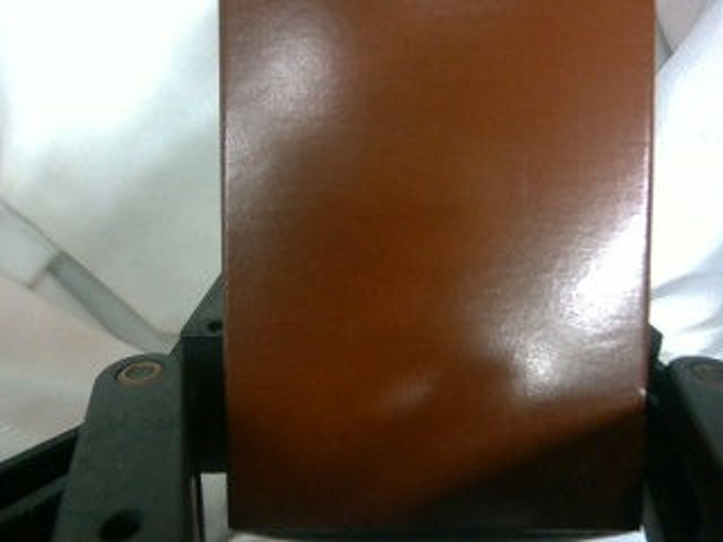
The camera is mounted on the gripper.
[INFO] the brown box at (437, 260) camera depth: 7.0 centimetres
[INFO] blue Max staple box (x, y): blue Max staple box not found
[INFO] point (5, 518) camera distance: 6.1 centimetres
